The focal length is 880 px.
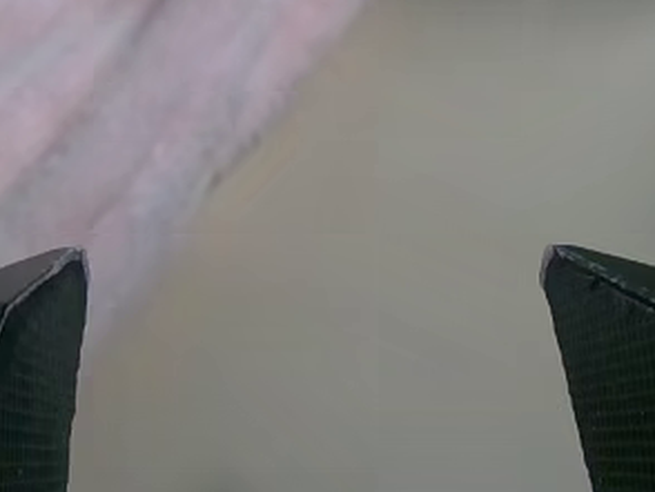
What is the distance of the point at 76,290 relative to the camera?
0.10 m

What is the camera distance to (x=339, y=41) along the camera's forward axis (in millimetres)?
217

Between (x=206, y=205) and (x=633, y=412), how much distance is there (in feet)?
0.35

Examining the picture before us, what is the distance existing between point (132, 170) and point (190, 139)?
1.6 centimetres

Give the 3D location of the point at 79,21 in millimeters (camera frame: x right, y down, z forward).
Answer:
(-62, -56, 211)

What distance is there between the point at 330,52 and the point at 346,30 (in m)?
0.01

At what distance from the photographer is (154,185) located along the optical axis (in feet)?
0.58

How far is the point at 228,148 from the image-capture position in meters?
0.19

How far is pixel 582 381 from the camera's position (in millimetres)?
97

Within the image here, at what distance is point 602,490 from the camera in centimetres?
9.5

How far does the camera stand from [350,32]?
219 millimetres

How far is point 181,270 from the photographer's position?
0.16m

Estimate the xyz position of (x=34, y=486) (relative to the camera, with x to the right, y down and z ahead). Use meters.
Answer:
(-0.027, 0.022, 0.079)

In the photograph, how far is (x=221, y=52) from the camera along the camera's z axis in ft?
0.68

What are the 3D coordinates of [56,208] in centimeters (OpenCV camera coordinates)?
(-5.4, -0.7, 17.0)
